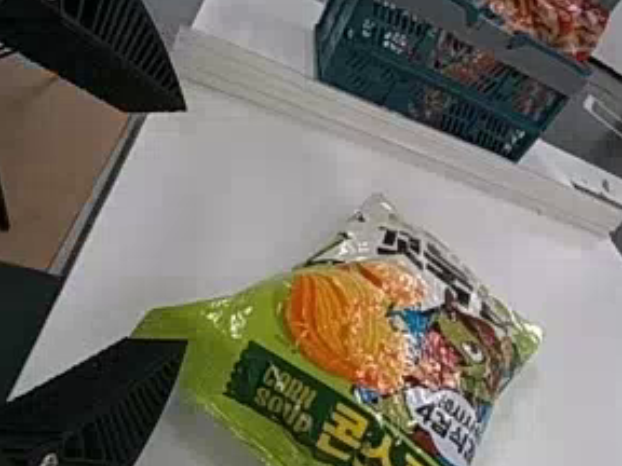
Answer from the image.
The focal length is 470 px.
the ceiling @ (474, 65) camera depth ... not in frame
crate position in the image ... (437, 67)
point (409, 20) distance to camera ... 0.505 m
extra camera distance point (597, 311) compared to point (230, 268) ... 0.153 m
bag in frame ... yes
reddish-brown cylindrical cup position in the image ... no reddish-brown cylindrical cup visible
